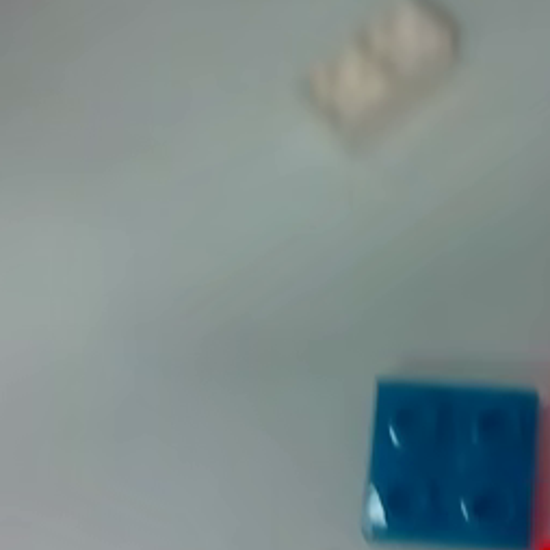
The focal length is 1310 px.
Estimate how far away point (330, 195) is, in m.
0.274
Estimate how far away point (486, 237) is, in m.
0.267
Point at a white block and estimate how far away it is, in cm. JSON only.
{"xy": [380, 66], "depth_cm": 27.6}
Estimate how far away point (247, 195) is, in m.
0.276
